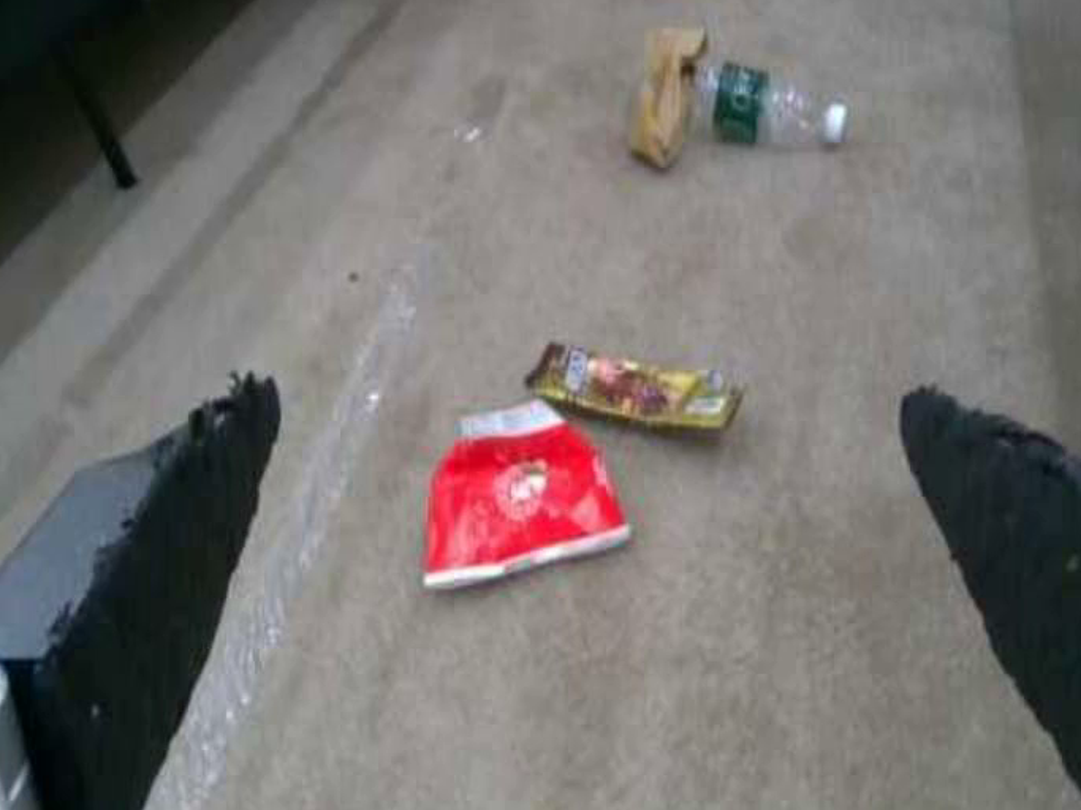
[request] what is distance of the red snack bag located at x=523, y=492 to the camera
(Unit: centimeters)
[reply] 63.2 centimeters
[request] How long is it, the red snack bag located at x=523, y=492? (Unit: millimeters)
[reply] 148 millimeters
